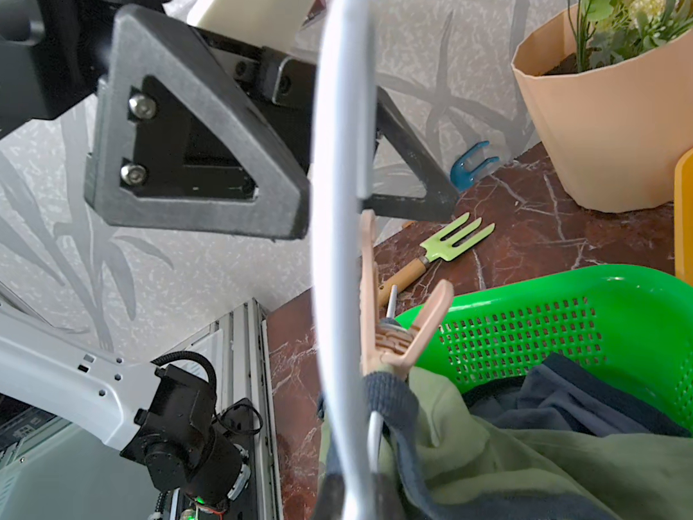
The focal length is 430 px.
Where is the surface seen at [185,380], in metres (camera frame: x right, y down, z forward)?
(-0.166, 0.115, 0.455)

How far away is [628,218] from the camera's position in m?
0.489

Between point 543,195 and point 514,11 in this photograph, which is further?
point 514,11

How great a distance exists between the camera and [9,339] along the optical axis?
1.185ft

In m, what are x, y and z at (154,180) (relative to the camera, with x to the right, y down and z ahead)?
(-0.065, -0.025, 0.146)

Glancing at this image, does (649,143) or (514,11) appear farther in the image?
(514,11)

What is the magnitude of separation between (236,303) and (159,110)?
664 mm

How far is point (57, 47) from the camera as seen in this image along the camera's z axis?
0.212 metres

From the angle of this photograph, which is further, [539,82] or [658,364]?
[539,82]

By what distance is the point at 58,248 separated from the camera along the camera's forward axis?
2.183 ft

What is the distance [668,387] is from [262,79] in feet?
1.166

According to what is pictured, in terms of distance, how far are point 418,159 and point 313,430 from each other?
0.386 metres

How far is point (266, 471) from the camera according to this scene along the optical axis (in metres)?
0.505

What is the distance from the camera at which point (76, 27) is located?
0.215m

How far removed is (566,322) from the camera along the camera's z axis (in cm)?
36.5

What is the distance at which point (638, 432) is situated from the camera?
27.8 cm

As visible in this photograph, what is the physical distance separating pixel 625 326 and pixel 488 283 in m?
0.191
